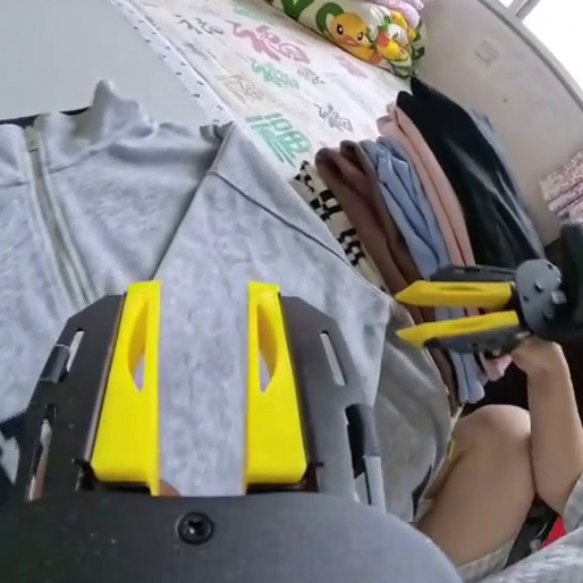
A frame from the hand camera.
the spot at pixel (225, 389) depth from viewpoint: 0.23 meters
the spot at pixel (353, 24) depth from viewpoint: 0.82 meters
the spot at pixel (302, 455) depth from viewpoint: 0.07 meters
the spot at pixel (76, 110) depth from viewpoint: 0.27 meters
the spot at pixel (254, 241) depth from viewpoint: 0.31 meters
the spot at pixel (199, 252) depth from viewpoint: 0.27 meters
